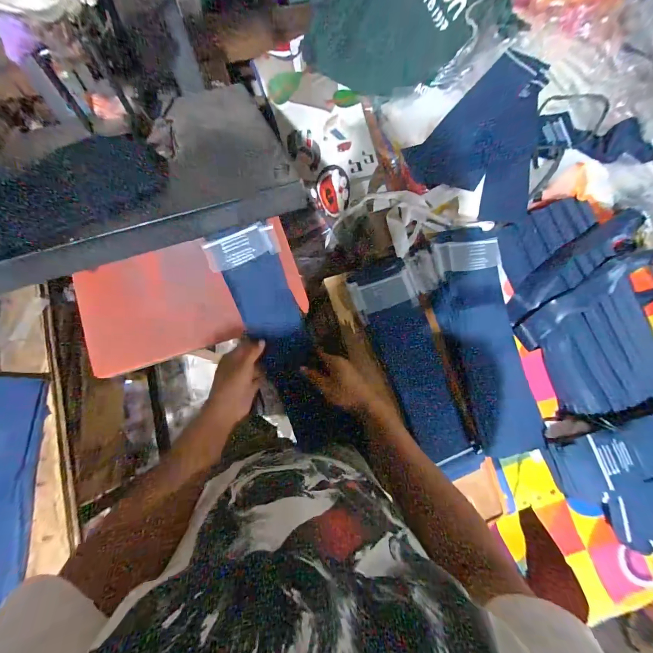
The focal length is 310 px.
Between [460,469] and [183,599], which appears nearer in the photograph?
[183,599]

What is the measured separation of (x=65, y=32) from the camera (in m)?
0.320

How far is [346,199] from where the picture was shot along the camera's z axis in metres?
0.745

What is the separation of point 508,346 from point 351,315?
35.8 centimetres

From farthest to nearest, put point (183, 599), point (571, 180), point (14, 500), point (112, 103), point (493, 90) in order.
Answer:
point (493, 90) → point (571, 180) → point (14, 500) → point (112, 103) → point (183, 599)

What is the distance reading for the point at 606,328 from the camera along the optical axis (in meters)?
0.651

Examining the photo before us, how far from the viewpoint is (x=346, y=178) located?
74.1 centimetres

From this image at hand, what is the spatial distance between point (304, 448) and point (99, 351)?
0.408 meters

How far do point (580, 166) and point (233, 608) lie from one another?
3.271ft

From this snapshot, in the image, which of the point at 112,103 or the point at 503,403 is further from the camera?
the point at 503,403

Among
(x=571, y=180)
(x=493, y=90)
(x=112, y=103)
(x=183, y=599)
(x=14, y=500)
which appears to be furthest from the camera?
(x=493, y=90)

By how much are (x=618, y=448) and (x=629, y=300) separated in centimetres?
30.8

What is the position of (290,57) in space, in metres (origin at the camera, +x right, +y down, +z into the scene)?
(-0.094, -0.701, 0.807)

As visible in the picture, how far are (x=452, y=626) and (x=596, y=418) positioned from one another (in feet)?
1.994

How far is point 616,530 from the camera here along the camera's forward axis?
63.2 cm

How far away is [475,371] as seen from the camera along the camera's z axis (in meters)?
0.688

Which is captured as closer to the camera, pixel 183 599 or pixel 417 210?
pixel 183 599

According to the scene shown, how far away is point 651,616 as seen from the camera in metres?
1.298

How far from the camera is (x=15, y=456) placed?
1.957 ft

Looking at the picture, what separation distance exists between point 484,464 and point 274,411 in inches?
18.67

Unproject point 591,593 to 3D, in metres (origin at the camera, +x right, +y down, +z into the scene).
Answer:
(0.537, 0.541, 0.627)

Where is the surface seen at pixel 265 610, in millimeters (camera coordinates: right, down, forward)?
(-42, 192, 210)

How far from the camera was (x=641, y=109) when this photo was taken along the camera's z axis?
80.6 cm
